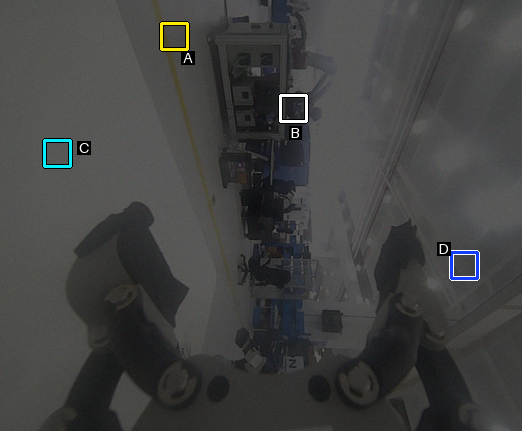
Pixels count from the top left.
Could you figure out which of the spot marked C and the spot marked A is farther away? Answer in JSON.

{"result": "spot marked A"}

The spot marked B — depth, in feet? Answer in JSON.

{"result_ft": 12}

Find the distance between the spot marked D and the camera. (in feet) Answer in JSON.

{"result_ft": 17}

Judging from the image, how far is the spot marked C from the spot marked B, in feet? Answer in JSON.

{"result_ft": 12}

